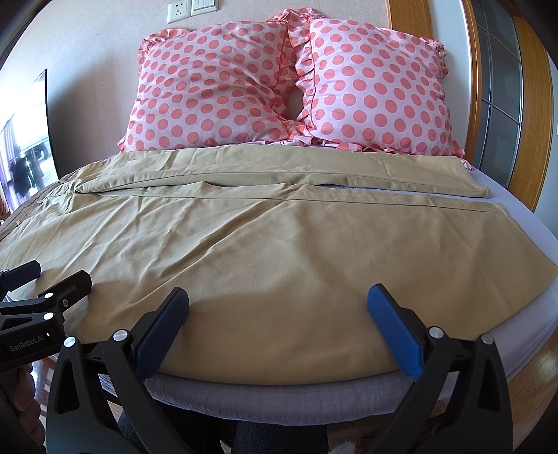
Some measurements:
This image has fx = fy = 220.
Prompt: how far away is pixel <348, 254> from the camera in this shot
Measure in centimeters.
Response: 14.6 cm

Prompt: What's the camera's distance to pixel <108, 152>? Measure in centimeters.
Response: 62.0 cm

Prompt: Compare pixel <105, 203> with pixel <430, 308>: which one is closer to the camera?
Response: Pixel <430, 308>

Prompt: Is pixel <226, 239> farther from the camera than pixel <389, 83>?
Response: No

